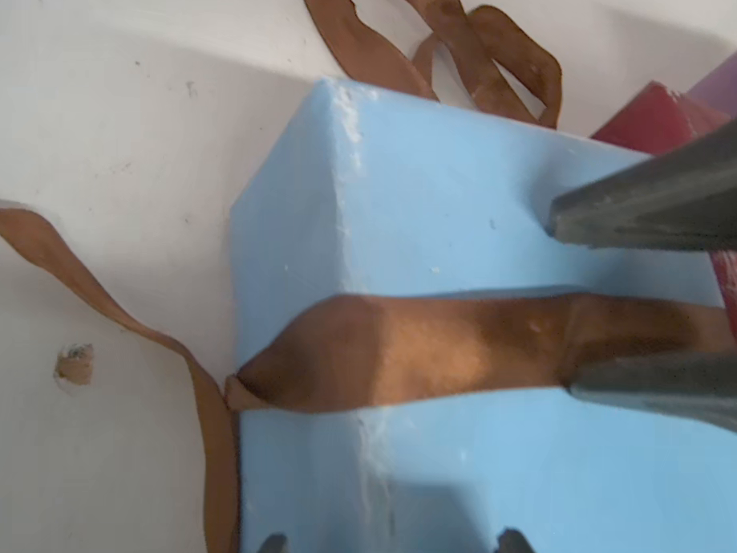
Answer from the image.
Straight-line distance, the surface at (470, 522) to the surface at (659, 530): 2 in.
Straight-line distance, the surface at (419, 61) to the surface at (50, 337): 7 in.
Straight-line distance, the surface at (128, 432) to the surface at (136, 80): 4 in.
